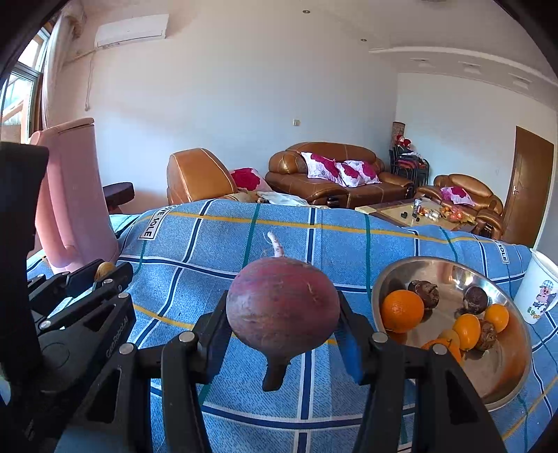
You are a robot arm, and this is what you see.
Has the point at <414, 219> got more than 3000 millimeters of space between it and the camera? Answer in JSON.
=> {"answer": false}
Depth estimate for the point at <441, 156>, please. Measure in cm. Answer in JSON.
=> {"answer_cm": 292.9}
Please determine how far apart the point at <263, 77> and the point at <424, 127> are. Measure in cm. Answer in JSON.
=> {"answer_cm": 316.2}
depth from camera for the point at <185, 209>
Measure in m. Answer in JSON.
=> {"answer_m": 0.298}
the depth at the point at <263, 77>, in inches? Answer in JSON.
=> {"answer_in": 79.8}
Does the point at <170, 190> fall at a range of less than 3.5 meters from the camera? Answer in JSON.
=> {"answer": true}
